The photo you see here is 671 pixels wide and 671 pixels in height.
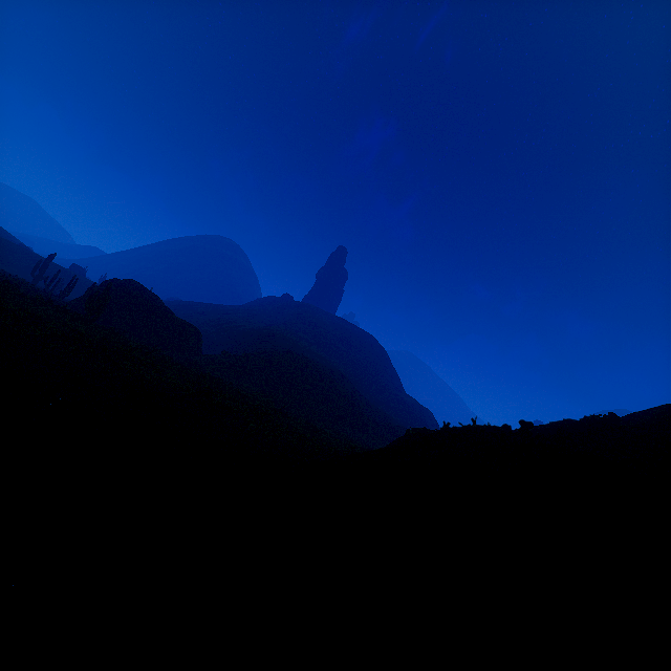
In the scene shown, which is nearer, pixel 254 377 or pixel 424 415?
pixel 254 377

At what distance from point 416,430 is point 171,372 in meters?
11.9

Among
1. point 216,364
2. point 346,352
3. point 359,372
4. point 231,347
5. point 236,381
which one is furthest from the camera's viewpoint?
point 346,352

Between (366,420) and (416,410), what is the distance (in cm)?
3046

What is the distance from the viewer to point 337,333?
7762 centimetres

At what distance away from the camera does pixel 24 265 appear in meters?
57.0

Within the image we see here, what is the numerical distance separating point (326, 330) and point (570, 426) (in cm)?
6382

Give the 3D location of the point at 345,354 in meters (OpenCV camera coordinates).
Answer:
(2.06, 4.02, 69.50)

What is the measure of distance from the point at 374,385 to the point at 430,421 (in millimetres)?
14395

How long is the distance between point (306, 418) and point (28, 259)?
6254 cm

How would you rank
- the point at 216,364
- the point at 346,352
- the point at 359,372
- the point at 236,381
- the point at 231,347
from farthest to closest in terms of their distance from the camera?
the point at 346,352 → the point at 359,372 → the point at 231,347 → the point at 216,364 → the point at 236,381

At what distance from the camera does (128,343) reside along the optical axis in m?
20.9

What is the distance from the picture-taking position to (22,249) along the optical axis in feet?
192

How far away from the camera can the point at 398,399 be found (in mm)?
67500

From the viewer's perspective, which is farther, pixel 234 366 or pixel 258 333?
pixel 258 333

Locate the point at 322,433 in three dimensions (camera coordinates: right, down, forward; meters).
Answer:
(-0.84, 6.26, 21.42)

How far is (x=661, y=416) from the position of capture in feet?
41.3

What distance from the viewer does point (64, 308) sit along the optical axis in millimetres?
19750

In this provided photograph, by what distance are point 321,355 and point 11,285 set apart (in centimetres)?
4360

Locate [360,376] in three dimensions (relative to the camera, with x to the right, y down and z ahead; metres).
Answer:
(4.73, 7.95, 64.44)

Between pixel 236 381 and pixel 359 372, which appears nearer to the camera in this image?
pixel 236 381

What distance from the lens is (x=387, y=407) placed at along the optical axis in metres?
62.1

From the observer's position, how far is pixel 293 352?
4344 cm
